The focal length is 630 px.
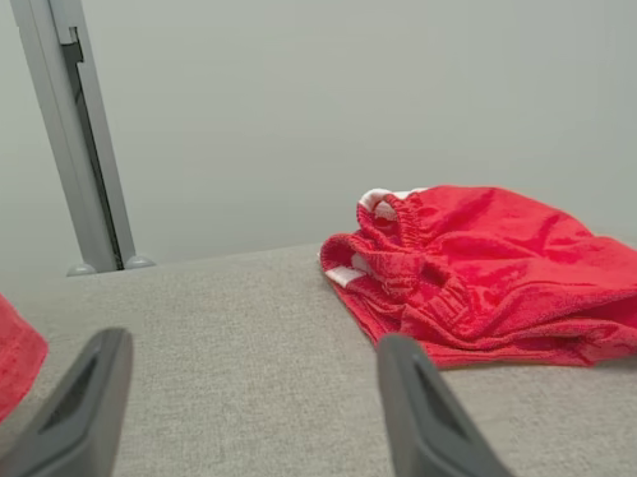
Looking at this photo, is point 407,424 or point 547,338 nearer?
point 407,424

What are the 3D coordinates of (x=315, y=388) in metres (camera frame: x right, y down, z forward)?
(-0.002, 0.070, 0.285)

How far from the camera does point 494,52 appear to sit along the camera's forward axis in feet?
2.256

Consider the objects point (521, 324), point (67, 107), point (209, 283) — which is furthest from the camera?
point (67, 107)

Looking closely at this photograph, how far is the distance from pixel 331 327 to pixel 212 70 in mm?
400

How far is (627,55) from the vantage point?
2.321 feet

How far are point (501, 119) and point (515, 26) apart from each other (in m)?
0.093

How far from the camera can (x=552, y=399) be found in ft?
0.903

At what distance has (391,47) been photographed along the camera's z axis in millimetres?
669

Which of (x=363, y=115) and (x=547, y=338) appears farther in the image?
(x=363, y=115)

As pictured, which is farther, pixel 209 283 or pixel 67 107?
pixel 67 107

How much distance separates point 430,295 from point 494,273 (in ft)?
0.144

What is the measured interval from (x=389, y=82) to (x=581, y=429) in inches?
19.21

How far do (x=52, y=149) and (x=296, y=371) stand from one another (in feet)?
1.570

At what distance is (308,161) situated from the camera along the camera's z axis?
2.303 feet

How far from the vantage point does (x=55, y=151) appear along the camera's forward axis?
2.159 ft

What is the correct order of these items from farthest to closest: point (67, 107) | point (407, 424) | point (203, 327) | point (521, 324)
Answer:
point (67, 107) > point (203, 327) > point (521, 324) > point (407, 424)

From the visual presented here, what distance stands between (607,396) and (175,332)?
0.706ft

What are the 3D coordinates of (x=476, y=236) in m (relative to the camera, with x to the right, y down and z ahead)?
(0.088, 0.000, 0.366)

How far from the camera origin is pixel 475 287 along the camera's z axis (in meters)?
0.325

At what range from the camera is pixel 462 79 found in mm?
693

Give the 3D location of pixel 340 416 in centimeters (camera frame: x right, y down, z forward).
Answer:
(0.9, 7.7, 26.6)

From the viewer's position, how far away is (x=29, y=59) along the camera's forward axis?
0.619m
